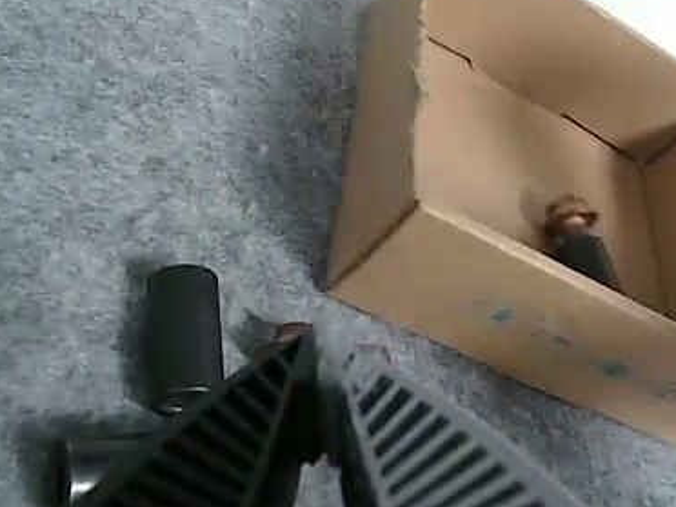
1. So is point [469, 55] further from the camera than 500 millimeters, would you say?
Nope
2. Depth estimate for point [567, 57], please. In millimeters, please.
Around 344 millimeters
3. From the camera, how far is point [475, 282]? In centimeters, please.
Around 22.3 centimeters
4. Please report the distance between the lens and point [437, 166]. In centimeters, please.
Around 30.4 centimeters
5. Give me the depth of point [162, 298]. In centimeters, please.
Around 20.0 centimeters
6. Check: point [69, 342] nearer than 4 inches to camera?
Nope
